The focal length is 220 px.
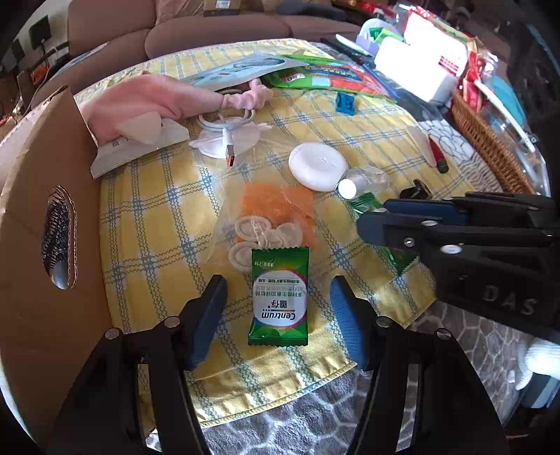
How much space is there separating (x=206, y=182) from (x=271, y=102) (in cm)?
12.7

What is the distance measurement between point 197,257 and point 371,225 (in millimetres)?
105

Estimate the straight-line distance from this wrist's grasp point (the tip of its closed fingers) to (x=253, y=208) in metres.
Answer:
0.052

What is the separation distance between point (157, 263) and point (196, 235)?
1.25 inches

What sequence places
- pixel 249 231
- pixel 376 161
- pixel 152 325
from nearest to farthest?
1. pixel 152 325
2. pixel 249 231
3. pixel 376 161

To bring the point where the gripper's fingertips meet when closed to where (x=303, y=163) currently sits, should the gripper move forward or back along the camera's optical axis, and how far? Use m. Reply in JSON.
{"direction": "forward", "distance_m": 0.022}

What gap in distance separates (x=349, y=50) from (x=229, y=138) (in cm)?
46.1

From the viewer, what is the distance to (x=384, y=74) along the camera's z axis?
0.350 meters

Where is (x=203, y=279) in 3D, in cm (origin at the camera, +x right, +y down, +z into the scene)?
(-4.4, 3.2, 12.0)

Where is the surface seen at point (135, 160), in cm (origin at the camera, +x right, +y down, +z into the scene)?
(-12.6, -5.7, 15.4)

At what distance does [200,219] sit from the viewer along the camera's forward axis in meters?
0.140

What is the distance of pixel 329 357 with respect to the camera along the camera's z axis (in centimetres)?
10.6

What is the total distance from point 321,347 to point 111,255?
5.82 inches

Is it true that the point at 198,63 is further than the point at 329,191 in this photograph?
Yes

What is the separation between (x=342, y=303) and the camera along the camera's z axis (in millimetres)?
92

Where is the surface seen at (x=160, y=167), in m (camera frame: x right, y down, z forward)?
(-0.098, -0.048, 0.156)

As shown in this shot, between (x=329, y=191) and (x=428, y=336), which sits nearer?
(x=428, y=336)

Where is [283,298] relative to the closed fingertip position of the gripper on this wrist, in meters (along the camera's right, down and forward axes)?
(0.003, 0.004, -0.020)

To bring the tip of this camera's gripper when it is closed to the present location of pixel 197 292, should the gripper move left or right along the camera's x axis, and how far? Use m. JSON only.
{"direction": "left", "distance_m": 0.047}

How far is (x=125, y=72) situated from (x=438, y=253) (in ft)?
1.682

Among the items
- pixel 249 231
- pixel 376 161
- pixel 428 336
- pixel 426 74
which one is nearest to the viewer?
pixel 428 336

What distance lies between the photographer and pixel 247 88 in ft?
0.664

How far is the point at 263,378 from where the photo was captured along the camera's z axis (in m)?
0.097

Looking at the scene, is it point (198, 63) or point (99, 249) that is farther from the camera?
point (198, 63)

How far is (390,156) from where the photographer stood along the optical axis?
7.79 inches

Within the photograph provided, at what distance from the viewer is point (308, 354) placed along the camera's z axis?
10.7cm

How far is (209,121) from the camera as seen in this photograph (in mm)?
176
